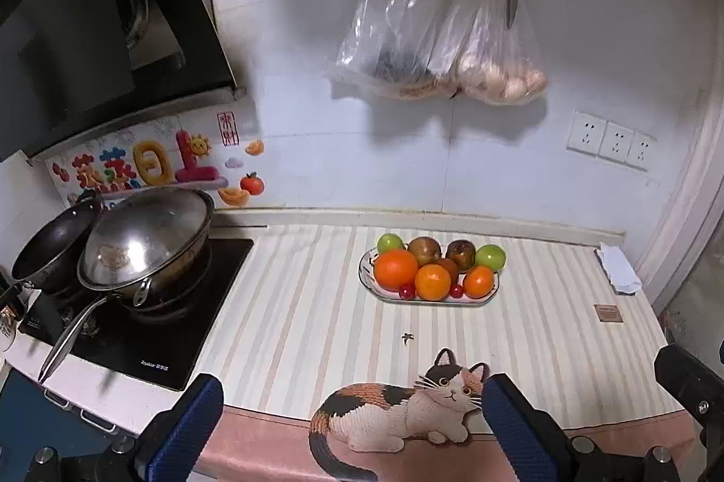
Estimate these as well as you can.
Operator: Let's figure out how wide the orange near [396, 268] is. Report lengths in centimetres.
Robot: 8.2 cm
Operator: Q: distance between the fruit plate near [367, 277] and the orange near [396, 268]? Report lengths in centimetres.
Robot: 7.5 cm
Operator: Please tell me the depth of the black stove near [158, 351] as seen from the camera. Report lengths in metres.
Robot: 0.529 m
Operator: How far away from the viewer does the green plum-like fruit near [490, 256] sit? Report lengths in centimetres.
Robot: 57.2 cm
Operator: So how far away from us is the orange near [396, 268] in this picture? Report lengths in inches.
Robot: 22.0 in
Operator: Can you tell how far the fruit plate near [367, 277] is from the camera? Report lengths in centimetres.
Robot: 61.4 cm
